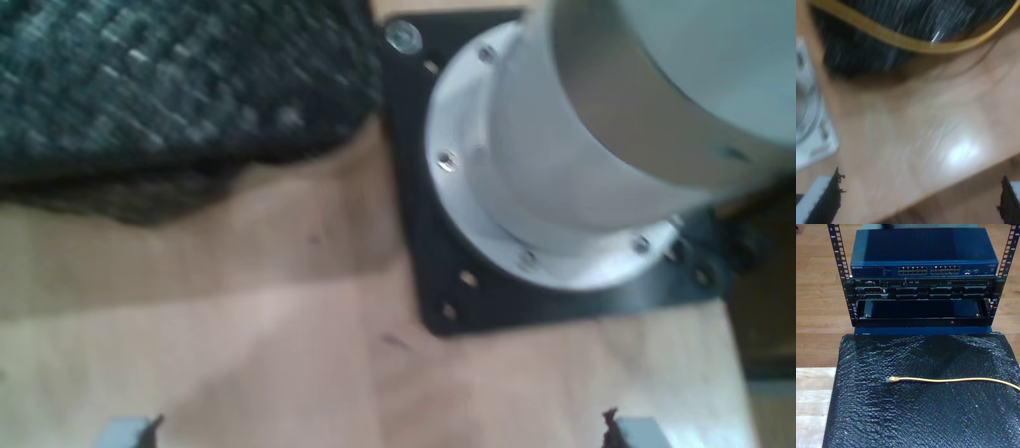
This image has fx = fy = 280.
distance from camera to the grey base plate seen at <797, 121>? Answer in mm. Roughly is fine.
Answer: ~408 millimetres
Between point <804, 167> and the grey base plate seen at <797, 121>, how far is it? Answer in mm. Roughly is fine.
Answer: ~69 millimetres
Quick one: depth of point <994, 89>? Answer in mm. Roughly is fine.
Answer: ~381 millimetres
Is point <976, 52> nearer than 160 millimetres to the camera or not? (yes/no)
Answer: no
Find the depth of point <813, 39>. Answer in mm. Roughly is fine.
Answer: ~418 millimetres
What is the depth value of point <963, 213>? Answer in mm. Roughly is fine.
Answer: ~848 millimetres
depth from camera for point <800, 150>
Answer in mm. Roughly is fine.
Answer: ~388 millimetres
